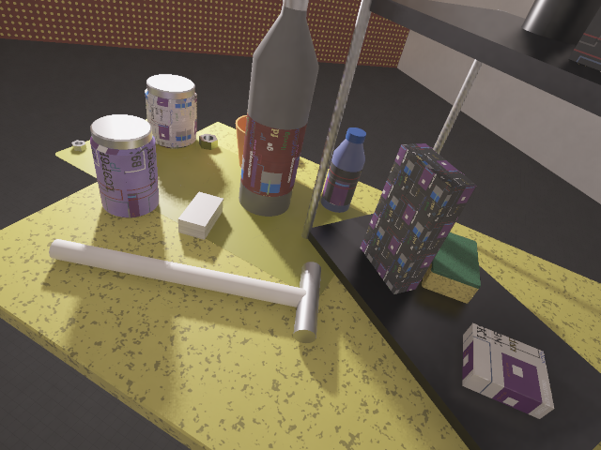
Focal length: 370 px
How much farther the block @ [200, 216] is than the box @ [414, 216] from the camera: 9.0 centimeters.
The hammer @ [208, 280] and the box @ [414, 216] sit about 26.3 centimeters from each other.
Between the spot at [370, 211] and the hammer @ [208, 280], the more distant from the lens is the spot at [370, 211].
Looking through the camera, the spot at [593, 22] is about 26.2 centimeters away.
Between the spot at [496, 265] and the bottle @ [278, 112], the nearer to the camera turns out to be the bottle @ [278, 112].
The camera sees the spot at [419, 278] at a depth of 50.2 centimeters.
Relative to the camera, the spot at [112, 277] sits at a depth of 45.9 centimeters.
